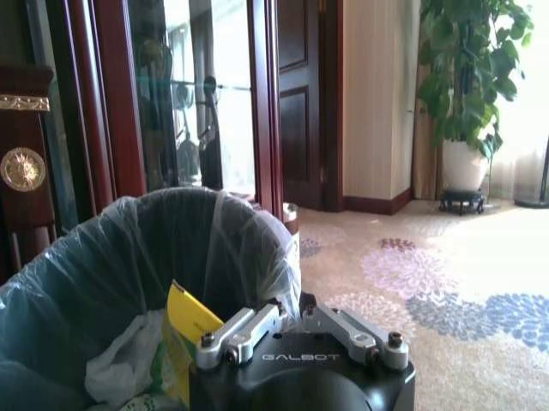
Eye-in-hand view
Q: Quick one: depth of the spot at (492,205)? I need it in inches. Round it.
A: ~90 inches
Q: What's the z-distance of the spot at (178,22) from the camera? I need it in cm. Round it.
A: ~68 centimetres
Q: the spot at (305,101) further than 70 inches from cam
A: Yes
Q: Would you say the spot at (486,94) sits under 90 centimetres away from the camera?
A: No
